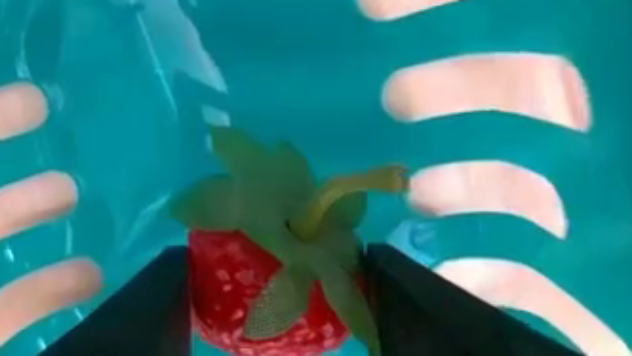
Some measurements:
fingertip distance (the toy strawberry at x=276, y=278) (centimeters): 1
